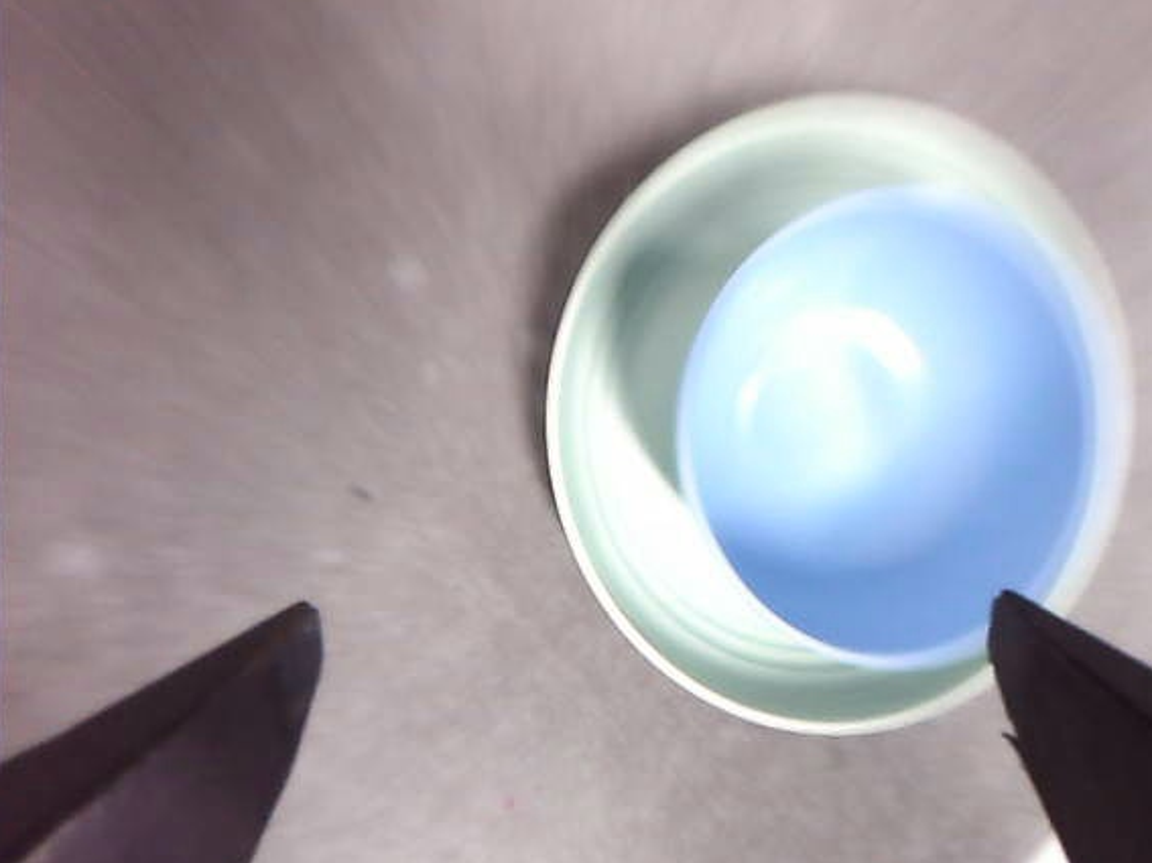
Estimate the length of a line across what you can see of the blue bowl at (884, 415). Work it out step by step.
Real size: about 13.2 cm
Edge pixels: (880, 665), (893, 190)
Size in the image = sqrt((893 - 880)^2 + (665 - 190)^2) = 475 px
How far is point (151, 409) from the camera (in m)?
0.27
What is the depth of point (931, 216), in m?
0.26
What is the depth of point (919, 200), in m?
0.26
